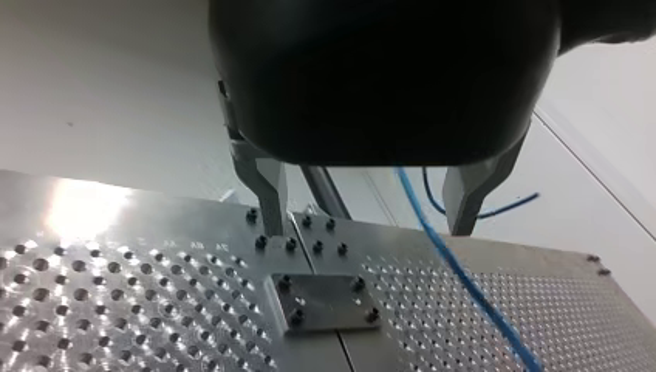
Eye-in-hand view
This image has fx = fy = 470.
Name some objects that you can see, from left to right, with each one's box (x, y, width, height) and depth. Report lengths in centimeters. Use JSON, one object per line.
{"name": "small metal plate", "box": [268, 274, 113, 59], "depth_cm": 36.0}
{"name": "black screw", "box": [289, 308, 16, 18], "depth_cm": 34.7}
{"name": "black screw", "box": [351, 276, 14, 15], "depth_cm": 40.6}
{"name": "black screw", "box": [365, 307, 14, 15], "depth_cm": 39.1}

